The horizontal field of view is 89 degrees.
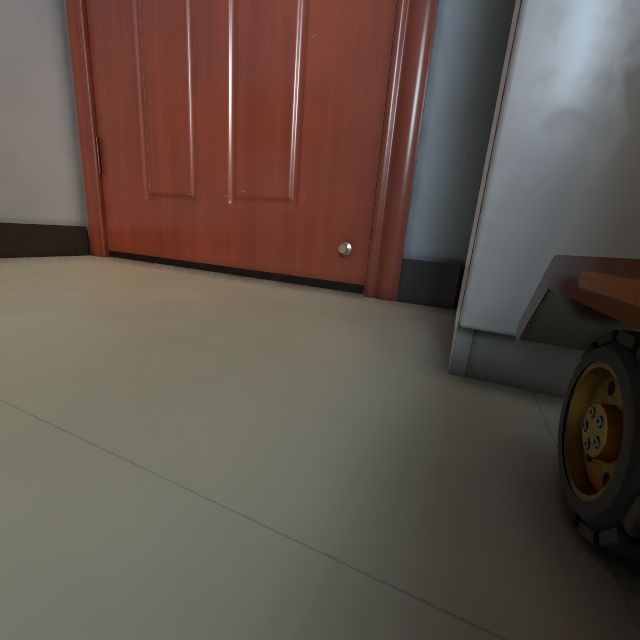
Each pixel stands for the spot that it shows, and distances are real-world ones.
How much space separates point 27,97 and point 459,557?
1.306m

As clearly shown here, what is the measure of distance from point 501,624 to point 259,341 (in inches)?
12.45

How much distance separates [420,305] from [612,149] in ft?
1.481

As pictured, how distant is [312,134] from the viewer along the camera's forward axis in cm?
70.9

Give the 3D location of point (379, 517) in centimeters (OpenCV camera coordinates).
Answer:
(2.9, 9.6, 15.8)

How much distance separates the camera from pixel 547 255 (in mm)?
267

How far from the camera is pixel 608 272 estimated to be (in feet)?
0.319

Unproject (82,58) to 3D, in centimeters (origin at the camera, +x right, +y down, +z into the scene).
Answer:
(-66.1, -72.8, 90.7)

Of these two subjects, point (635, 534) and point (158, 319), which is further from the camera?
point (158, 319)

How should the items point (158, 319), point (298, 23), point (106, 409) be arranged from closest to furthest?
point (106, 409) → point (158, 319) → point (298, 23)

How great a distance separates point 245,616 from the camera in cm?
11.4

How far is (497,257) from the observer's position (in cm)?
28.2

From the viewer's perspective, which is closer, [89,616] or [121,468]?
[89,616]

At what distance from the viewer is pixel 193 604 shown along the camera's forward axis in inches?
4.58

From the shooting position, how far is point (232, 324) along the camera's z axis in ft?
1.468

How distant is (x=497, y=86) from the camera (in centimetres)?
56.4

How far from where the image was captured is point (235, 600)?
4.66 inches

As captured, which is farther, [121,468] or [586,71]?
[586,71]

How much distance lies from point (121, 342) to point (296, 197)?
0.537 meters

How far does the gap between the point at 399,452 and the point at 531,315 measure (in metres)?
0.113

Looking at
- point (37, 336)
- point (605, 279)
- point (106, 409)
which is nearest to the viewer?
point (605, 279)

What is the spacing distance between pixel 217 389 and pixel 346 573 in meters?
0.173

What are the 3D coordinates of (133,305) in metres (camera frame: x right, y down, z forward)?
(-0.289, -0.022, 0.504)
